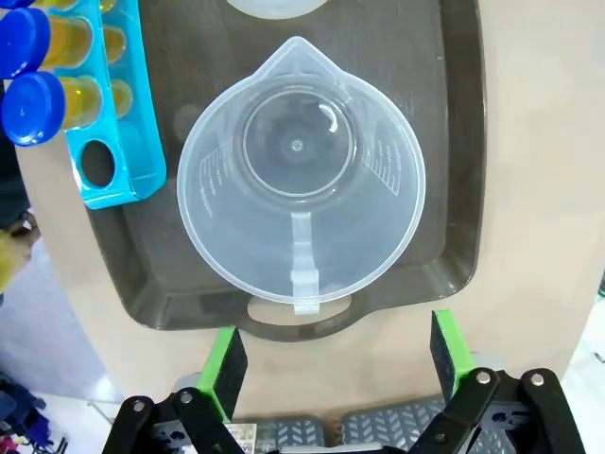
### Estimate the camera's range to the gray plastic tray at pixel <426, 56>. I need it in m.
Approx. 0.206 m

